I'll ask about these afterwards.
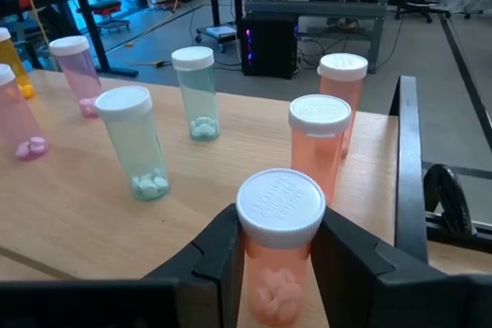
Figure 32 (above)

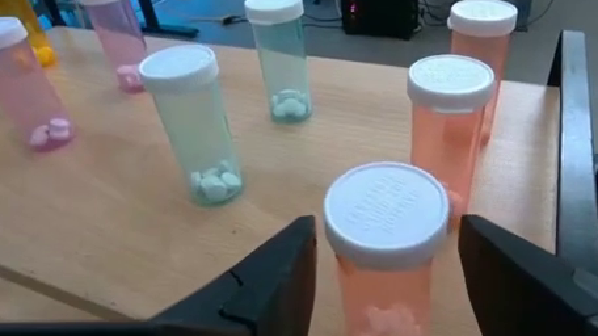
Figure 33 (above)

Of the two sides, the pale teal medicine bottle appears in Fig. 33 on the left.
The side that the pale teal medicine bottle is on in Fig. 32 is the left.
